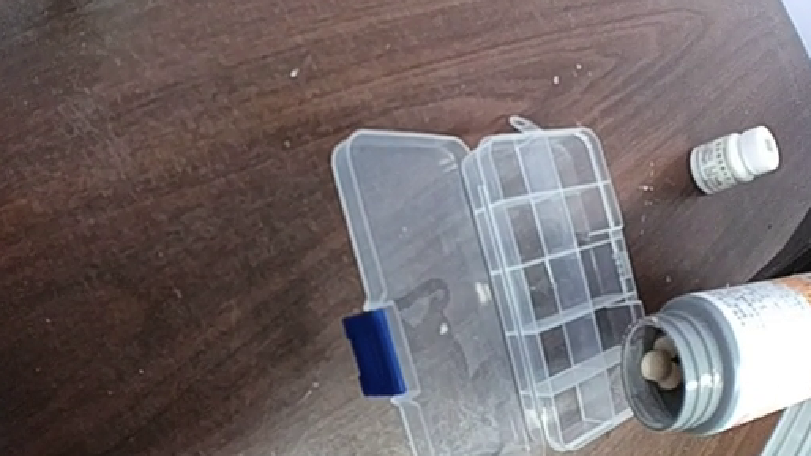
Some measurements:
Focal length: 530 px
> Would the claim 'the blue latch at [366, 328] sits to the left of the bottle at [745, 349] from the camera's view' be a mistake?
no
> Should someone behind the camera, looking the same way, grab the bottle at [745, 349] with their right or left hand if they want to reach across their body?
left
